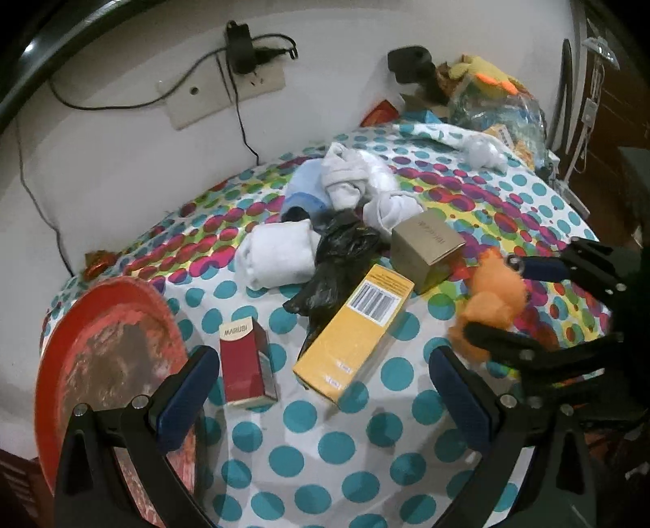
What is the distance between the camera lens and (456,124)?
1.241 ft

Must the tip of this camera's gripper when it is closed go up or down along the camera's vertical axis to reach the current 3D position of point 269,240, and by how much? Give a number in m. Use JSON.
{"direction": "up", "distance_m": 0.063}

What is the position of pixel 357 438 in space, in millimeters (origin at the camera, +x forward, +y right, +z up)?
(141, 22, -108)

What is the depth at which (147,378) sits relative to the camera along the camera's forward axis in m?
0.180

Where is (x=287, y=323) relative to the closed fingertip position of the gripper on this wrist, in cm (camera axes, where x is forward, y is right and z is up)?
(7.0, -3.0, -0.4)

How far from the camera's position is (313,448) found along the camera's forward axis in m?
0.140

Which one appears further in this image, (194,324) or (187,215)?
(187,215)

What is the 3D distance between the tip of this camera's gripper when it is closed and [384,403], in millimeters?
71

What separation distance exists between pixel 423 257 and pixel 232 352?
150 mm

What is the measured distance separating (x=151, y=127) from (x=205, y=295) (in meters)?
0.246

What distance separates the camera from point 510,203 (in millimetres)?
248

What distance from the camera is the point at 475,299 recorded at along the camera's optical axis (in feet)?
0.444

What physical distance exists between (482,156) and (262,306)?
34.6 centimetres

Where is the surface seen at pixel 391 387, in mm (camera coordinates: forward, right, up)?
(159, 48, -78)

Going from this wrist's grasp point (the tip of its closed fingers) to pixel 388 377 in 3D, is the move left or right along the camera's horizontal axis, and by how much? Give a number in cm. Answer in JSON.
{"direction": "right", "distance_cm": 4.6}

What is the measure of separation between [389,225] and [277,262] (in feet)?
0.321

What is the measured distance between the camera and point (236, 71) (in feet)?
0.701

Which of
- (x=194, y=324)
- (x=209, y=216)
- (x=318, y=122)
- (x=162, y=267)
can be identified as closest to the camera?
(x=194, y=324)

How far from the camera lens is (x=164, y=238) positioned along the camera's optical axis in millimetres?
300

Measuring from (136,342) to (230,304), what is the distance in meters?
0.124

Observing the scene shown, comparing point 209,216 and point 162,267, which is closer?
point 162,267

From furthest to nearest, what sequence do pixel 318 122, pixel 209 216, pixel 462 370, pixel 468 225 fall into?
pixel 318 122, pixel 209 216, pixel 468 225, pixel 462 370

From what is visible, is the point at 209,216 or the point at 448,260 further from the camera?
the point at 209,216

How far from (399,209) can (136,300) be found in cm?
28.9

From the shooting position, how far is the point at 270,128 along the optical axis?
33.3 centimetres

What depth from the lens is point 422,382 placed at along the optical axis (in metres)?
0.156

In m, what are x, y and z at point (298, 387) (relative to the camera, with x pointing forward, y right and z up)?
(0.168, -0.019, -0.081)
